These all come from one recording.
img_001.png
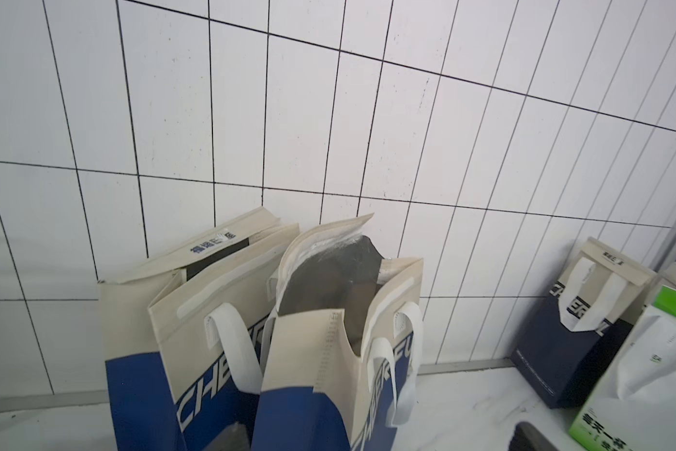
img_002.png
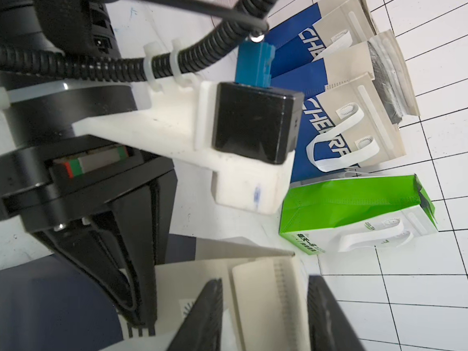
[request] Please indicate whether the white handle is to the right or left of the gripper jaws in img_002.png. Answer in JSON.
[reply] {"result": "right"}
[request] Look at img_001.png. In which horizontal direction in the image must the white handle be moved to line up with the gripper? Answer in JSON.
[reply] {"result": "right"}
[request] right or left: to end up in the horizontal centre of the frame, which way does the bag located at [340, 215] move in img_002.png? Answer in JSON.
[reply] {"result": "left"}
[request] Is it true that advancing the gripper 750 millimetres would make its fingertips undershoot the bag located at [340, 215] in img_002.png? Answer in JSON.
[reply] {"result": false}
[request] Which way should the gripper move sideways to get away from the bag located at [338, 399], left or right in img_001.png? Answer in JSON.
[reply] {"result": "right"}
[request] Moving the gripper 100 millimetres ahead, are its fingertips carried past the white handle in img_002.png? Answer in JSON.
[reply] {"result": false}
